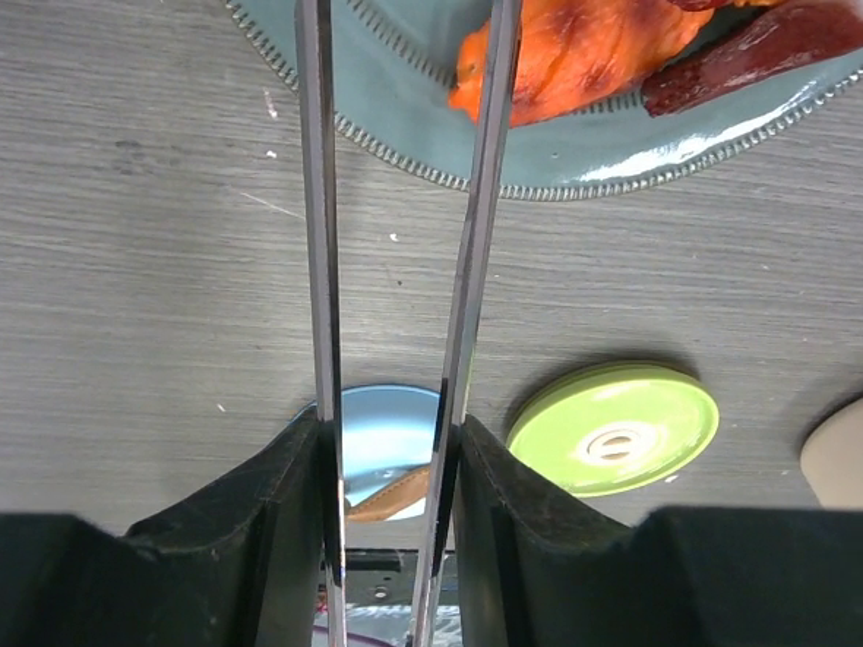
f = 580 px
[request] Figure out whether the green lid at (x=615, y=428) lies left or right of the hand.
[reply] right
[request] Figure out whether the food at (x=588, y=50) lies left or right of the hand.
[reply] right
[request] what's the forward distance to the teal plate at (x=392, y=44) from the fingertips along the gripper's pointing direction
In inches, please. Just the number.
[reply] 3
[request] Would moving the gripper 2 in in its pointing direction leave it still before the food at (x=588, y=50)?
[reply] Yes
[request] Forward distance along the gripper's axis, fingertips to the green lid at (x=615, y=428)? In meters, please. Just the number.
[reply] 0.09
